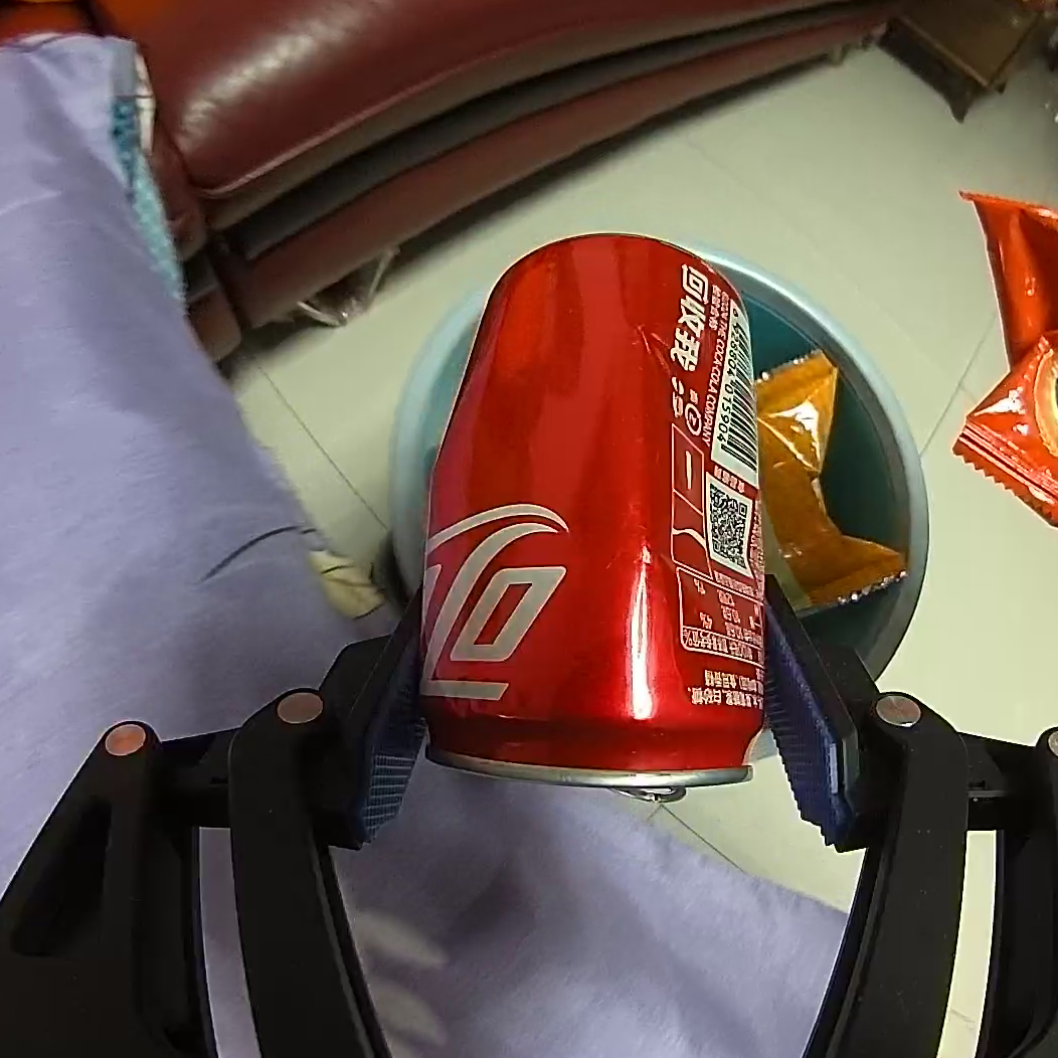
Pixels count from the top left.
From the red cola can seen at 593,488 to the light blue trash bin seen at 898,469 it is twenty-three centimetres.
In this image, the depth of the red cola can seen at 593,488 is roughly nine centimetres.
The wrapper seen at 1019,431 sits twelve centimetres from the camera.
